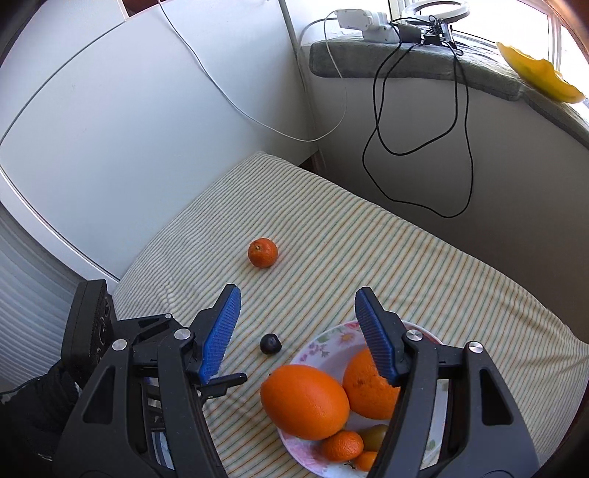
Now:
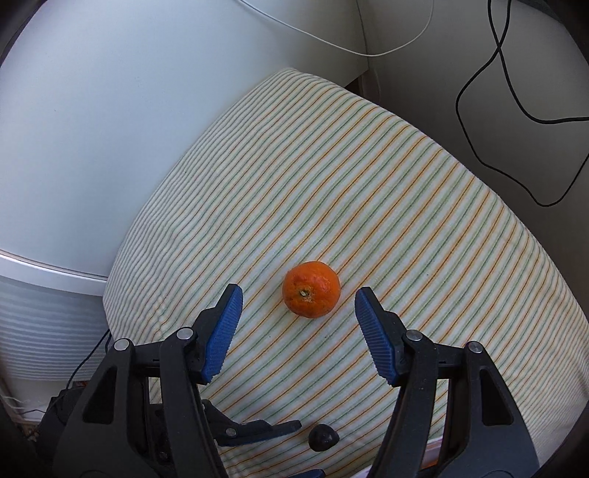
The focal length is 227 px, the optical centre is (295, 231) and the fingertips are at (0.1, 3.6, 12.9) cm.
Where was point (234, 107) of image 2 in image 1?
[227, 174]
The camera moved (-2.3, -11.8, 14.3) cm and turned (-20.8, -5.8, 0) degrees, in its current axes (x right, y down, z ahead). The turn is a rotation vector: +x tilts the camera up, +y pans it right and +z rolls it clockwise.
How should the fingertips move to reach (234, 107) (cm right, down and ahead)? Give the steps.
In image 1: (227, 174)
Lens distortion: too large to triangulate
Depth ≈ 24.3 cm
Right of the camera ≈ -7.6 cm
Down from the camera ≈ -15.4 cm
From the fingertips = (right, down, depth) - fingertips = (-7.6, -15.4, 24.3) - (0.1, 3.6, 12.9) = (-7.7, -19.0, 11.4) cm
If I closed now, would that point be between the fingertips? no
